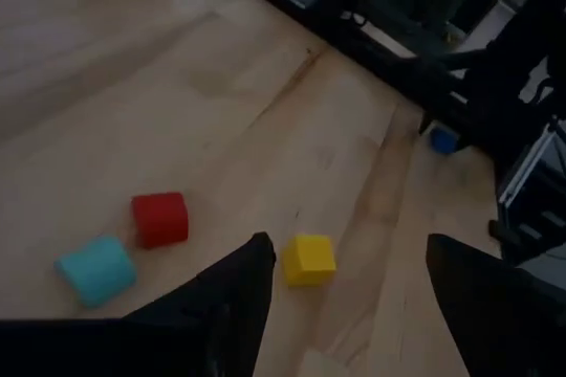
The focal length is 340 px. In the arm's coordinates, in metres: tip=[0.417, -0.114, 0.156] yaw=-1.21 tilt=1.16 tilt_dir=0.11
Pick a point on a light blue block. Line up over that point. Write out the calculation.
Light blue block: pixel (96, 268)
Where the gripper would land: (218, 370)
Offset right in the image: about -0.084 m
Offset up in the image: about 0.038 m
Image right, in the arm's axes = (cos(yaw), sin(yaw)) = (cos(-1.21), sin(-1.21)) = (0.353, -0.936)
Image up, in the arm's axes = (-sin(yaw), cos(yaw)) = (0.936, 0.353)
Move = offset right * image right + offset up * image up = -0.084 * (0.353, -0.936) + 0.038 * (0.936, 0.353) = (0.006, 0.092) m
New position = tip + move = (0.417, -0.114) + (0.006, 0.092) = (0.423, -0.022) m
Distance to move = sqrt(0.006^2 + 0.092^2) = 0.092 m
Lined up already (within 0.02 m)? 0.092 >= 0.02, so no
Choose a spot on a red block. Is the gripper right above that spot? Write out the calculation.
Red block: pixel (159, 208)
Where the gripper would land: (218, 370)
Offset right in the image: about -0.065 m
Offset up in the image: about 0.086 m
Image right, in the arm's axes = (cos(yaw), sin(yaw)) = (cos(-1.21), sin(-1.21)) = (0.353, -0.936)
Image up, in the arm's axes = (-sin(yaw), cos(yaw)) = (0.936, 0.353)
Move = offset right * image right + offset up * image up = -0.065 * (0.353, -0.936) + 0.086 * (0.936, 0.353) = (0.058, 0.091) m
New position = tip + move = (0.417, -0.114) + (0.058, 0.091) = (0.475, -0.023) m
Distance to move = sqrt(0.058^2 + 0.091^2) = 0.108 m
Lined up (within 0.02 m)? 0.108 >= 0.02, so no
